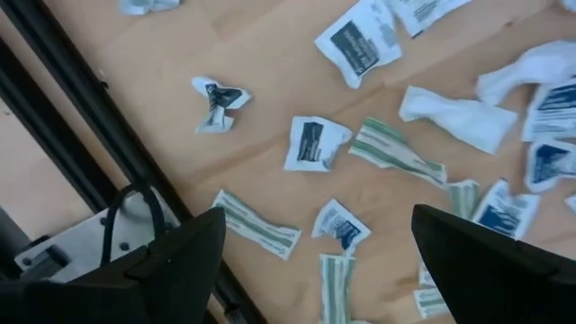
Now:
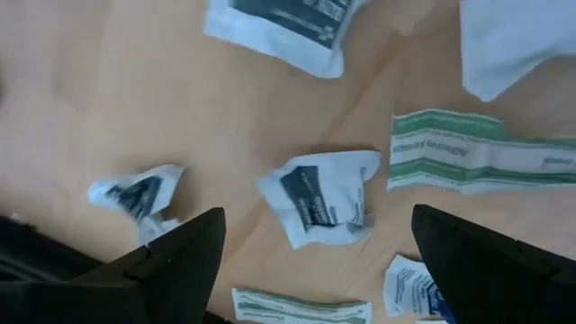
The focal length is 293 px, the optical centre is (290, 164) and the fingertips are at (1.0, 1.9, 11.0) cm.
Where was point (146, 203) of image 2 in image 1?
[227, 100]
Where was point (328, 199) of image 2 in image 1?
[320, 145]
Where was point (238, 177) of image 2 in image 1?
[277, 113]
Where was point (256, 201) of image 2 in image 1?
[283, 130]
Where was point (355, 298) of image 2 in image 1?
[294, 225]
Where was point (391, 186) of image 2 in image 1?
[350, 151]
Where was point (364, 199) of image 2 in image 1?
[336, 152]
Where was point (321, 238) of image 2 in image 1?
[304, 166]
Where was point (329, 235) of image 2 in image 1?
[309, 166]
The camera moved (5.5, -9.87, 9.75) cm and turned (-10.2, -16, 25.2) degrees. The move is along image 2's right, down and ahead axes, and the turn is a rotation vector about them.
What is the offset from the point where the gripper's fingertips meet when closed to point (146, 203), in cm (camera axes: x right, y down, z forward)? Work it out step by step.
In image 1: (227, 100)
Lens distortion: small
Corrected for the turn = (227, 100) rotated by (10.2, 16, -25.2) degrees = (273, 64)
Parallax in y = 64 - 203 = -139 px
Pixels from centre = 64 - 164 = -100 px
Depth = (focal length × move down - pixels from centre × move ahead) / parallax = (293 × (-9.87) - (-100) × 9.75) / (-139) = (-2891.91 - (-975)) / (-139) = -1916.91 / (-139) = 13.8 cm
Right of the camera = (x - centre x) × depth / focal length = (146 - 290) × 13.8 / 293 = -6.8 cm
Down from the camera = (y - centre y) × depth / focal length = (203 - 164) × 13.8 / 293 = 1.8 cm
From the fingertips = (right, down, depth) - fingertips = (-6.8, 1.8, 13.8) - (1.0, 1.9, 11.0) = (-7.8, -0.1, 2.8) cm
If I closed now, would that point be between the fingertips? no
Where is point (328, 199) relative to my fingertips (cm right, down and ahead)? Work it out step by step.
In image 1: (320, 145)
Lens distortion: small
Corrected for the turn = (320, 145) rotated by (10.2, 16, -25.2) degrees = (383, 58)
Parallax in y = 58 - 199 = -141 px
Pixels from centre = 58 - 164 = -106 px
Depth = (focal length × move down - pixels from centre × move ahead) / parallax = (293 × (-9.87) - (-106) × 9.75) / (-141) = (-2891.91 - (-1033.5)) / (-141) = -1858.41 / (-141) = 13.2 cm
Right of the camera = (x - centre x) × depth / focal length = (328 - 290) × 13.2 / 293 = 1.7 cm
Down from the camera = (y - centre y) × depth / focal length = (199 - 164) × 13.2 / 293 = 1.6 cm
From the fingertips = (right, down, depth) - fingertips = (1.7, 1.6, 13.2) - (1.0, 1.9, 11.0) = (0.7, -0.3, 2.2) cm
If I closed now, would that point be between the fingertips? no
